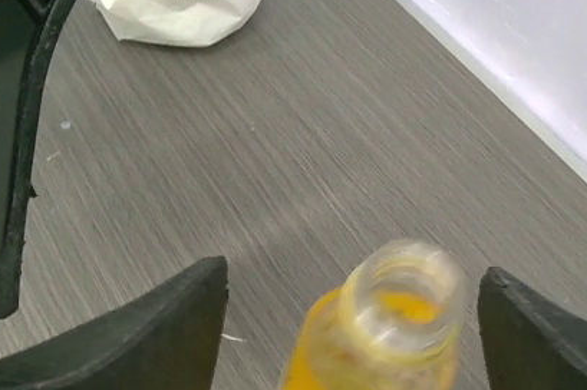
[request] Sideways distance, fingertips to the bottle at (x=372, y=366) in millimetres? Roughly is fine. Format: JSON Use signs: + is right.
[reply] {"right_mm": 7}
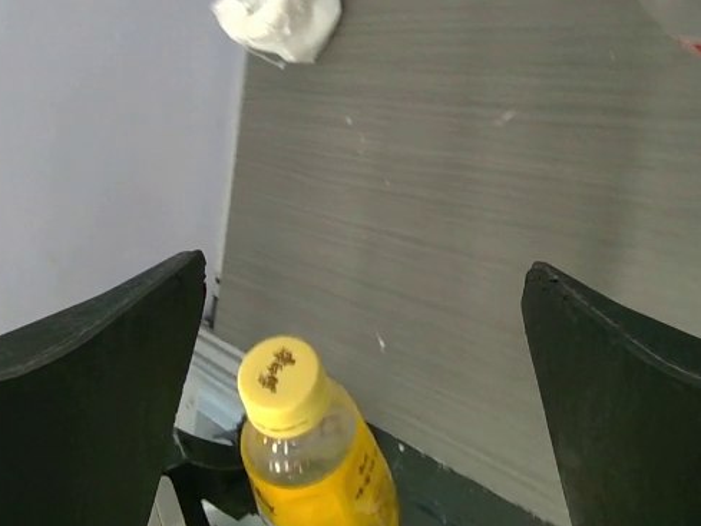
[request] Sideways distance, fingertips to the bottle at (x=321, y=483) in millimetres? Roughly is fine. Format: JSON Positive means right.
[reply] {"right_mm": -16}
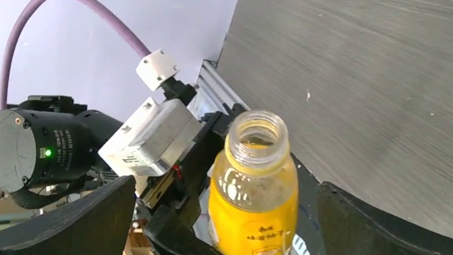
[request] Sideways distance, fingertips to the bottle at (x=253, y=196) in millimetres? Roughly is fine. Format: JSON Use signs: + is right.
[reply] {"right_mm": 15}
